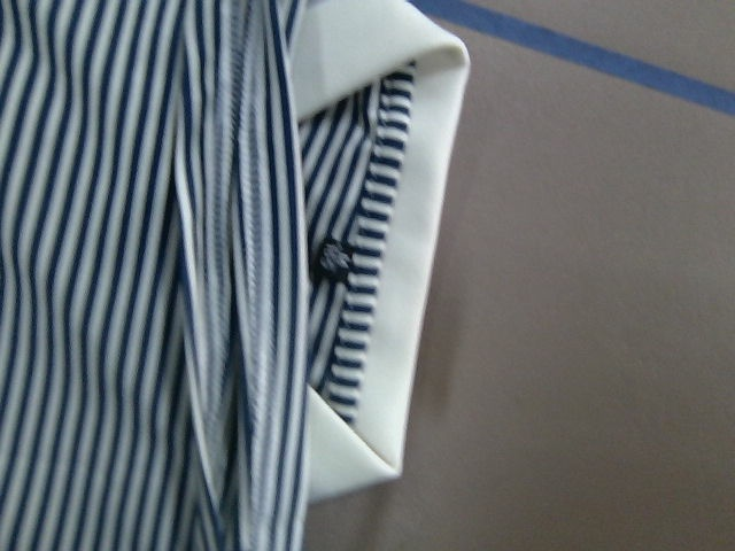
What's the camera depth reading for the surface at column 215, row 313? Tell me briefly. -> About 18.1 cm from the camera.
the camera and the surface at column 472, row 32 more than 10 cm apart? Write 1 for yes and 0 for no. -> 1
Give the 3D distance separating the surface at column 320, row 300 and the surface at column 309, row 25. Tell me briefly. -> Around 9.7 cm, point to point.
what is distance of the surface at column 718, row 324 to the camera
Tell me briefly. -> Its depth is about 23.4 cm.
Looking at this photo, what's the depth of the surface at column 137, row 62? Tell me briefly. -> About 17.6 cm from the camera.
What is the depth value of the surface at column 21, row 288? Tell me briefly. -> Looks like 17.2 cm.
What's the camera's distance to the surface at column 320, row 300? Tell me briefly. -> Close to 19.4 cm.
